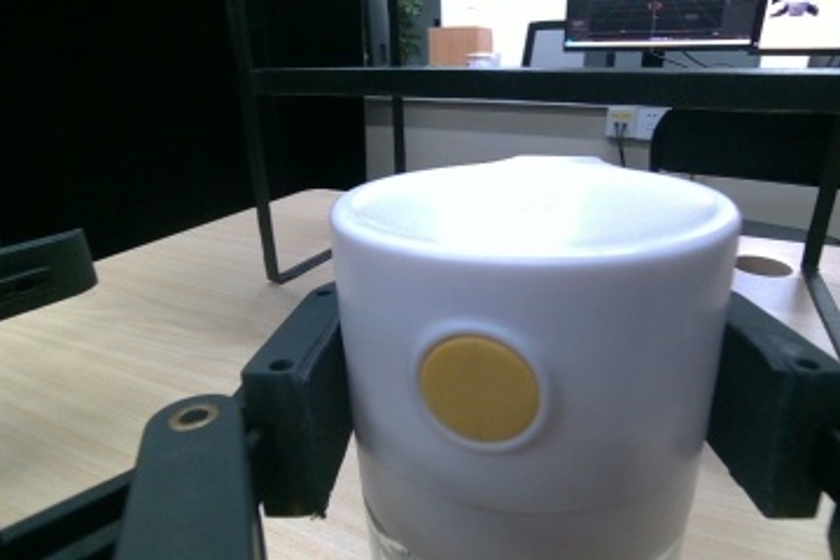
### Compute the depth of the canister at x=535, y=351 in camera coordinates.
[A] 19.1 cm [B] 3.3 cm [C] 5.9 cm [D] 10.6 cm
C

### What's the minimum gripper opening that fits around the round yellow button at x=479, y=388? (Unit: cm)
1.5 cm

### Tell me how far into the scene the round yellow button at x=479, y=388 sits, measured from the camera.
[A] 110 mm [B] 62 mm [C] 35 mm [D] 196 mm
B

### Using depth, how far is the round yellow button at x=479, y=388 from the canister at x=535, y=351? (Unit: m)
0.009 m

